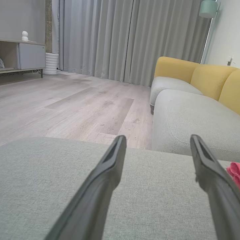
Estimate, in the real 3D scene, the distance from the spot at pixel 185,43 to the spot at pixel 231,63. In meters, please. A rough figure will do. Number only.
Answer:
1.5
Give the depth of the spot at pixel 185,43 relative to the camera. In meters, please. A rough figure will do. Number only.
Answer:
3.2
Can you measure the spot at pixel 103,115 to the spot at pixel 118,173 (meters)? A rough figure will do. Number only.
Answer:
1.5
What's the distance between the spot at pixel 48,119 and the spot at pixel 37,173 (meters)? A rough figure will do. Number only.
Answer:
1.2
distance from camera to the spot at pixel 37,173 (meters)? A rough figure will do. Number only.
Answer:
0.3
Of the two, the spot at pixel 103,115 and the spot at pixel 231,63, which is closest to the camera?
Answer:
spot at pixel 103,115
